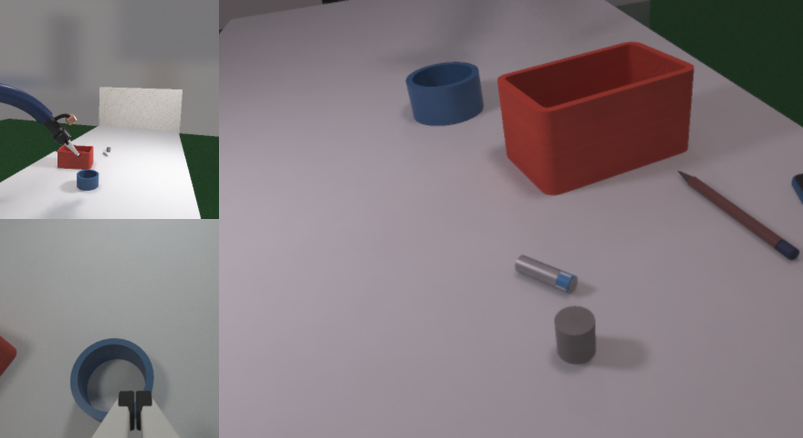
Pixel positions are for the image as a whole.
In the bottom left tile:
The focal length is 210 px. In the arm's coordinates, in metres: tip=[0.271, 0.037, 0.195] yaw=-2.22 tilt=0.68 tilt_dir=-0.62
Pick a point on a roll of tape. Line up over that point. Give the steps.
Roll of tape: at (100, 357)
Where the gripper would land if lowered straight down: (137, 424)
Offset right in the picture ≈ -0.046 m
Offset up in the picture ≈ 0.078 m
Picture right, in the arm's axes = (cos(yaw), sin(yaw)) = (cos(-2.22), sin(-2.22)) = (-0.605, -0.797)
Picture up, in the arm's axes = (-sin(yaw), cos(yaw)) = (0.797, -0.605)
Move = offset right · picture right + offset up · picture up = -0.046 · (-0.605, -0.797) + 0.078 · (0.797, -0.605) = (0.090, -0.011) m
New position = tip + move = (0.271, 0.037) + (0.090, -0.011) = (0.361, 0.026) m
Length of the move = √(0.090² + (-0.011)²) = 0.091 m
Lined up before the move (within 0.02 m)? 0.091 ≥ 0.02, so no
